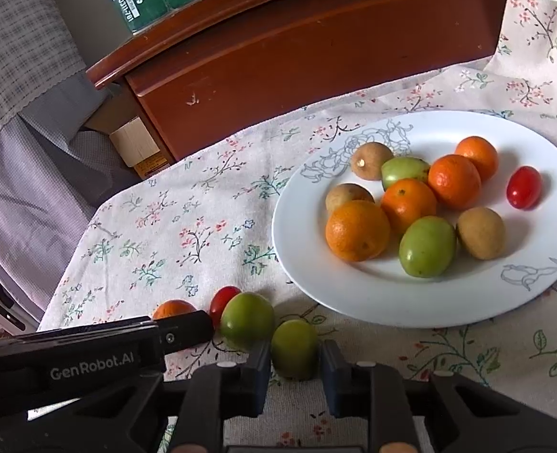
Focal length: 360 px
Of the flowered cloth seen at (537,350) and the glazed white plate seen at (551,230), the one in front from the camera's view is the flowered cloth.
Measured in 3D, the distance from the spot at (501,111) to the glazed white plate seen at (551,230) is sixteen centimetres.
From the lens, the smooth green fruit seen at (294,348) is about fourteen centimetres away.
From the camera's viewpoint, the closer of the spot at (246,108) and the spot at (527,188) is the spot at (527,188).
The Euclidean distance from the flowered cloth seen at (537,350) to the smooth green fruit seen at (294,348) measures eleven centimetres.
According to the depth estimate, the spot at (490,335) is thirteen centimetres from the camera.
